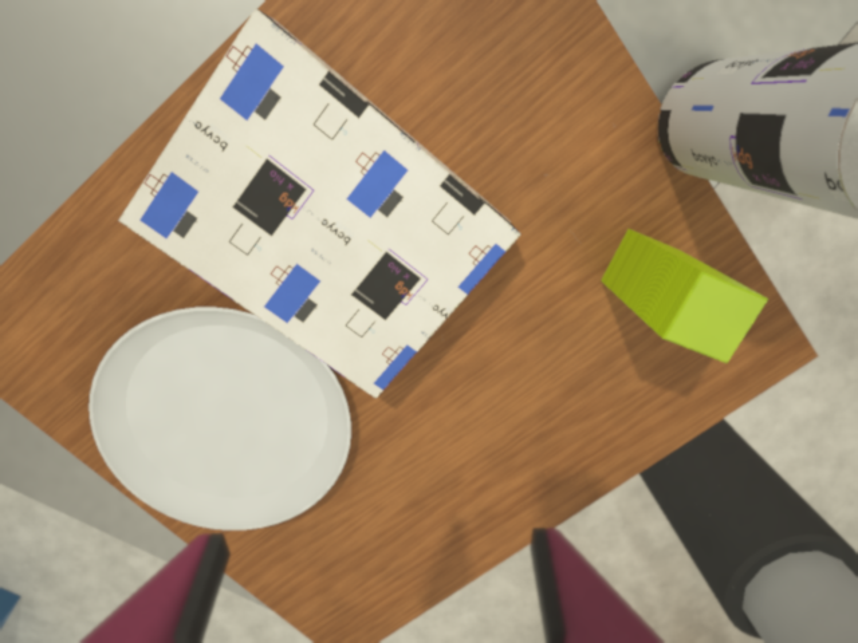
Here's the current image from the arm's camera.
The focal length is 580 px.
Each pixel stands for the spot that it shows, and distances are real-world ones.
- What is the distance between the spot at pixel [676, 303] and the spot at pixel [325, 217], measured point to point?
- 15.3 cm
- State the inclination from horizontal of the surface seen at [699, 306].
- 0 deg
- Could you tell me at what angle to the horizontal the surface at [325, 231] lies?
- 0 deg
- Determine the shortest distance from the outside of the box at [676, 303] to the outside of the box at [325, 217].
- 6.1 cm
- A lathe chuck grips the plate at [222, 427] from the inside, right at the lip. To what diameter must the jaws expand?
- 13.7 cm
